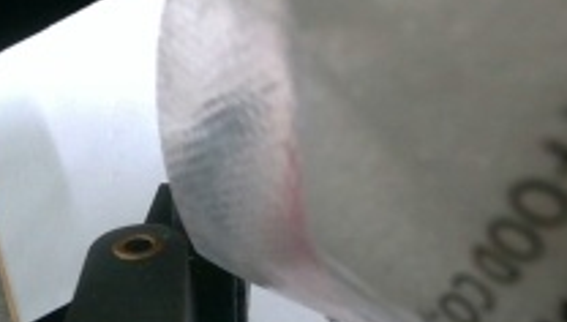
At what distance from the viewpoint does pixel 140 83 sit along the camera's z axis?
32.8 cm

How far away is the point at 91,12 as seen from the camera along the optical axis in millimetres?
378

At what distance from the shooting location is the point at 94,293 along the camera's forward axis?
0.245 feet

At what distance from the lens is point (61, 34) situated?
37.2 cm

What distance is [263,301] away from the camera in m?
0.237

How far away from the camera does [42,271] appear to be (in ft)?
0.889

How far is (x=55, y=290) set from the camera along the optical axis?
263 mm

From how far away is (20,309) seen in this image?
26.2 cm

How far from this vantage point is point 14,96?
0.347 metres
